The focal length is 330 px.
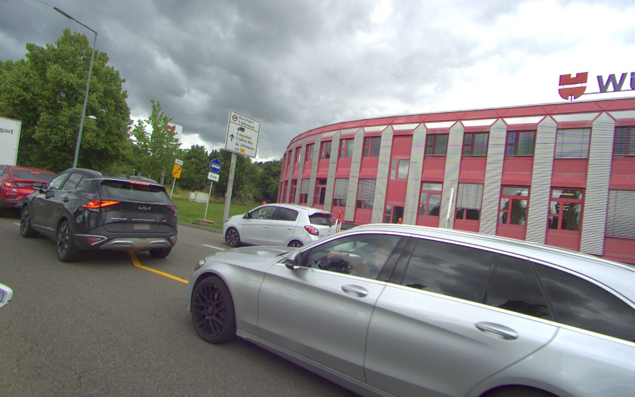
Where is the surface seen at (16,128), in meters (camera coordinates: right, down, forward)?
(-14.27, -3.56, 15.41)

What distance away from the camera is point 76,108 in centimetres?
2317

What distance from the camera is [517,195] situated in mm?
19399

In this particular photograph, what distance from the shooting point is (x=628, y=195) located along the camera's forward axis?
14.3 meters

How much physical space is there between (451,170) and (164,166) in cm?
1652

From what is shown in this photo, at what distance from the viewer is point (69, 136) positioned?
22.7 m

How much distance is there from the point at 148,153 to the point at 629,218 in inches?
948

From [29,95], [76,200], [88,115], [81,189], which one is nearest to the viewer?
[76,200]

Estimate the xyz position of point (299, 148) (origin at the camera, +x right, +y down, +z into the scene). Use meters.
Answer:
(-1.71, -4.96, 28.64)

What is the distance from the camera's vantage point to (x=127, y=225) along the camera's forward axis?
5.74 metres

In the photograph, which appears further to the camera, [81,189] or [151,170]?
[151,170]

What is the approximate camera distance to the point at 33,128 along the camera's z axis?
23282 mm

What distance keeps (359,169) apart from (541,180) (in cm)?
1033

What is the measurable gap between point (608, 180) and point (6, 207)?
2267 centimetres

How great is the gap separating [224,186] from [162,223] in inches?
2029

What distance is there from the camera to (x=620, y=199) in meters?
14.4

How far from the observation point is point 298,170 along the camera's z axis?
92.3 feet

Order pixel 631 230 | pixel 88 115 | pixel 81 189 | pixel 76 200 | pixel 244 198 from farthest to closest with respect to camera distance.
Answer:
1. pixel 244 198
2. pixel 88 115
3. pixel 631 230
4. pixel 81 189
5. pixel 76 200

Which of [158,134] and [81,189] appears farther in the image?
[158,134]

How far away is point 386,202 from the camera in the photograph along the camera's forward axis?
68.5 feet

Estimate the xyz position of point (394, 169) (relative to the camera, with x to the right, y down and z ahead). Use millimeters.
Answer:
(4828, -2350, 20823)

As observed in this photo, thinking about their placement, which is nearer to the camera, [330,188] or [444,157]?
[444,157]

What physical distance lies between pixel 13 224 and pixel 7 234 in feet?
5.98
